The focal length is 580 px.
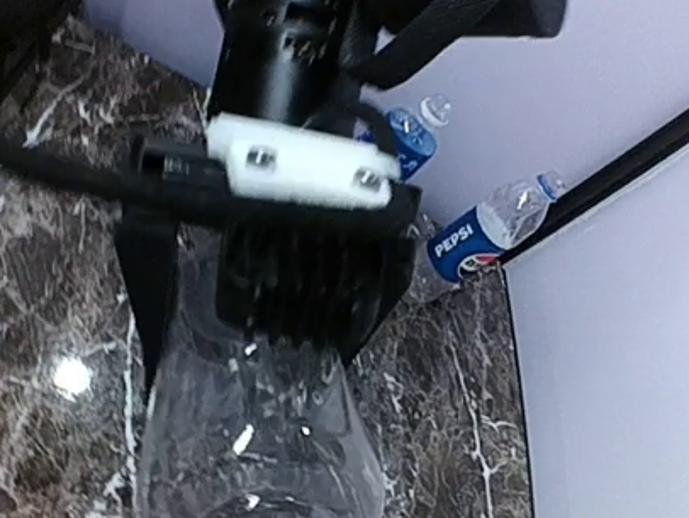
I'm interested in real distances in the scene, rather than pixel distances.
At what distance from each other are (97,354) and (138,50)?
0.373 metres

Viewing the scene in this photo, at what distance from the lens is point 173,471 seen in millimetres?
130

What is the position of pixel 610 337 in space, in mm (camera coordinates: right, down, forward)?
(348, 100, 704)

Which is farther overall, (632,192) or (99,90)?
(632,192)

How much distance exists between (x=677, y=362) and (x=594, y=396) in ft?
0.398

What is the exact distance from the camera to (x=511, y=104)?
0.725 m

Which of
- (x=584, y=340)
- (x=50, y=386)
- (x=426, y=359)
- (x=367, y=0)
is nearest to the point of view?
(x=367, y=0)

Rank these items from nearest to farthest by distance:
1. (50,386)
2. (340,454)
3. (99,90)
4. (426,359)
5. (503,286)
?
(340,454) < (50,386) < (99,90) < (426,359) < (503,286)

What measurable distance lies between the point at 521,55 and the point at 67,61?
1.715ft

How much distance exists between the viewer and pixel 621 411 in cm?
64.1

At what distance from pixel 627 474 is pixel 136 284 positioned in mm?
626

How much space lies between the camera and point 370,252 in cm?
11.6

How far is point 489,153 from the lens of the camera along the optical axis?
0.791 m

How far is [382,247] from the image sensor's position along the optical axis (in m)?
0.116

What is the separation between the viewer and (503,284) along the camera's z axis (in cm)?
86.0

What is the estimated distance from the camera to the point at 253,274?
0.112 m

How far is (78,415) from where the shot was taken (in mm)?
382

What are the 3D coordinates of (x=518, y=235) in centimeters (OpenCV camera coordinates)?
(18.4, -2.6, 59.8)

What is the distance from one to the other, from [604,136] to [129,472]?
0.721m

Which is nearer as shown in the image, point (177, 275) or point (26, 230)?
point (177, 275)

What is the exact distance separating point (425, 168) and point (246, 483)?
728mm

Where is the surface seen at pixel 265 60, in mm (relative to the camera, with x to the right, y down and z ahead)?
(-26, -67, 188)

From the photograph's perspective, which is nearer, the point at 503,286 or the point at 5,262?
the point at 5,262
